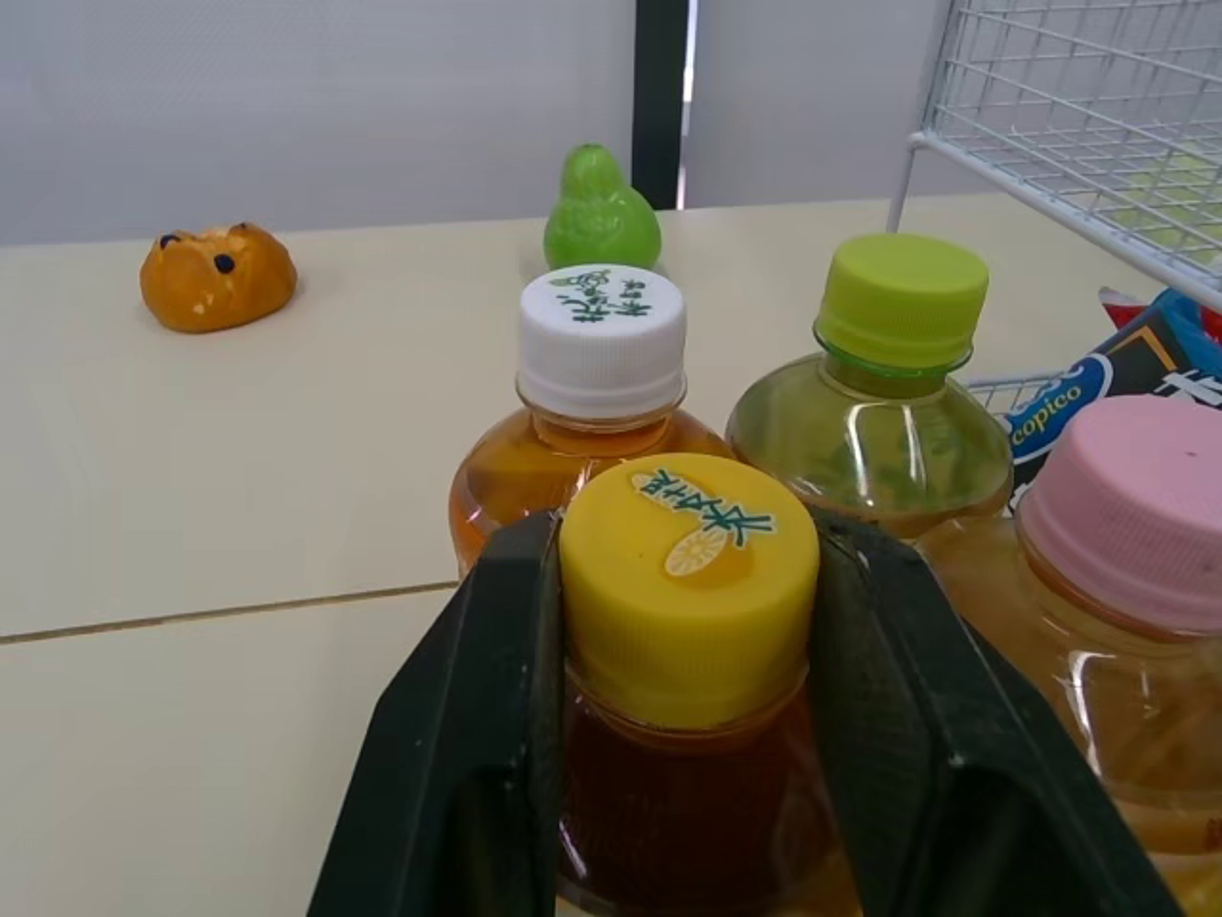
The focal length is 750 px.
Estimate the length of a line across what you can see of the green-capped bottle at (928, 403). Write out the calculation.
True size ≈ 4.9 cm
Edges: (814, 328), (1008, 456)
Apparent size = √((1008 − 814)² + (456 − 328)²) = 232 px
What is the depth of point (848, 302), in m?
0.14
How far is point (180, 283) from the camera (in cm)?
41.5
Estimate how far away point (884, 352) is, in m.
0.14
